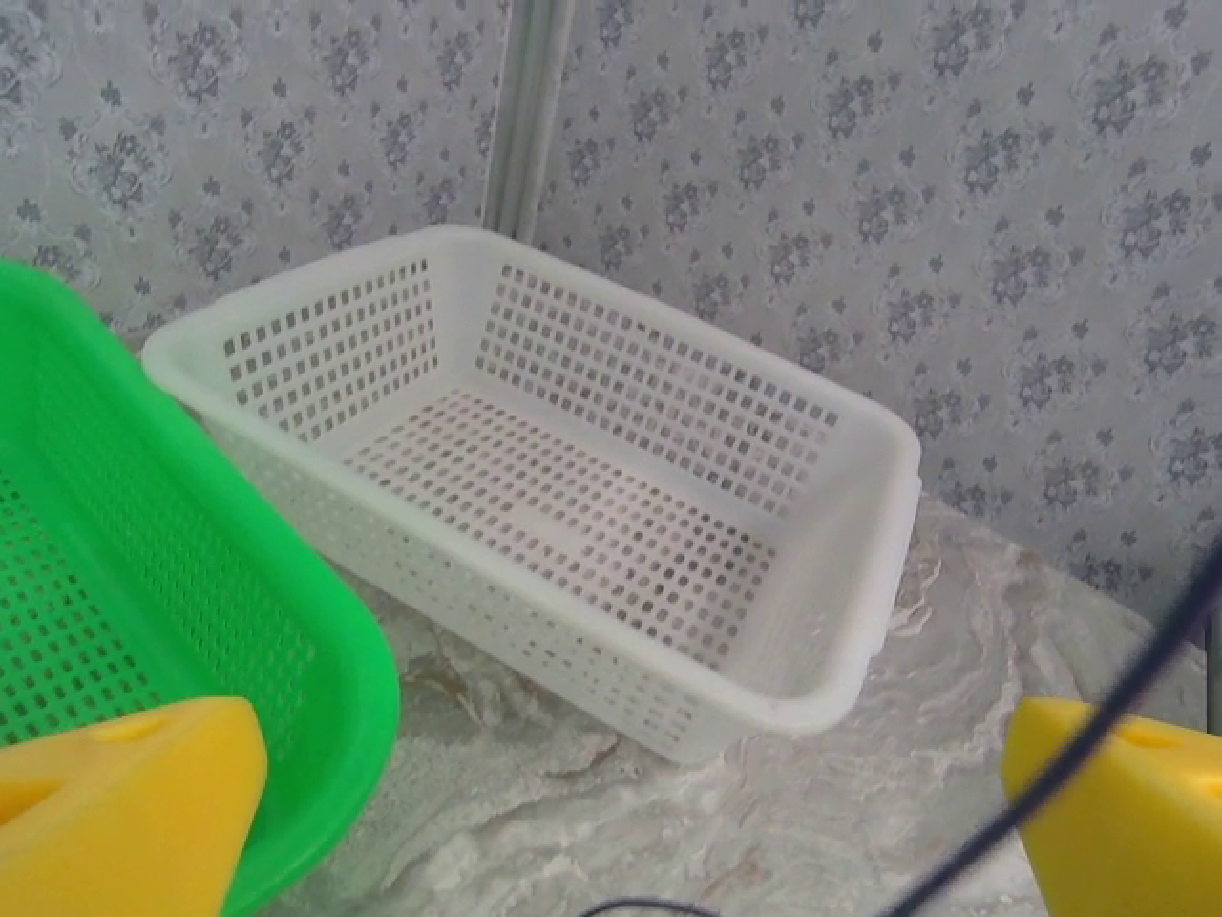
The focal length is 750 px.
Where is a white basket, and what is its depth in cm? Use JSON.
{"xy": [646, 511], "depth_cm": 48.4}
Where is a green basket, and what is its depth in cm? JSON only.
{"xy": [159, 587], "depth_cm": 33.2}
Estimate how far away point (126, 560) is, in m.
0.346
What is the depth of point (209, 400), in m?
0.317
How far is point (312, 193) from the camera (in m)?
0.606
